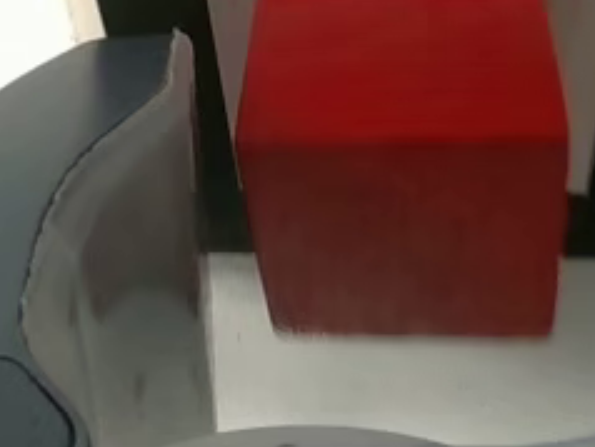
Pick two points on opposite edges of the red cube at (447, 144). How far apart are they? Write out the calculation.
True size ≈ 3.9 cm
Edges: (236, 144), (566, 144)
Size in the image = 566 - 236 = 330 px
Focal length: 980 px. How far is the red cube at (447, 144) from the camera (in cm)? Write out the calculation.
Distance from the camera = focal length · true size / size in the image = 980 · 3.9 / 330 = 11.6 cm
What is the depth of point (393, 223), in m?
0.12
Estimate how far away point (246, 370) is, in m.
0.22
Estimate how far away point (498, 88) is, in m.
0.12
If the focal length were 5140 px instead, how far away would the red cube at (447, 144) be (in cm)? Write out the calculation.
Distance from the camera = focal length · true size / size in the image = 5140 · 3.9 / 330 = 60.7 cm
